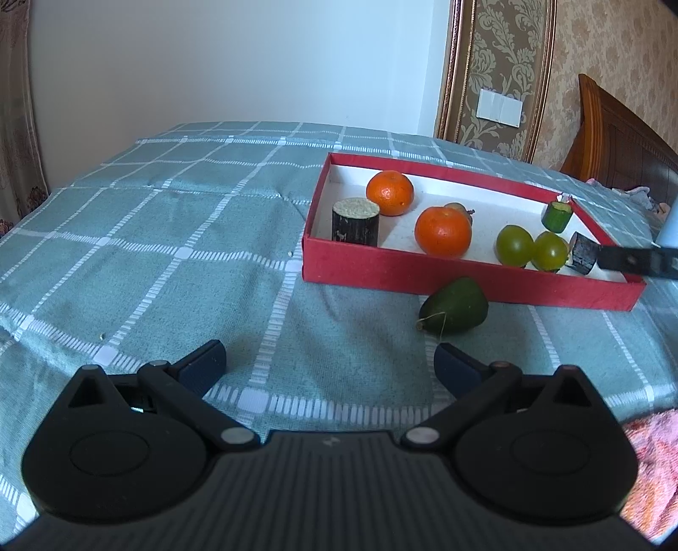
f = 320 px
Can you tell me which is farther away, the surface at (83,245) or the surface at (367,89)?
The surface at (367,89), by depth.
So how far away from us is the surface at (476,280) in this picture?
It's roughly 190mm from the lens.
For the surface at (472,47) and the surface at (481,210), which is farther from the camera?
the surface at (472,47)
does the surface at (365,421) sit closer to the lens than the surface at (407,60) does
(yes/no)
Yes.
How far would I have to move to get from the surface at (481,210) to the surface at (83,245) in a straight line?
Best guess: 406mm.
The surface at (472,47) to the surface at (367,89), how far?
roughly 330mm
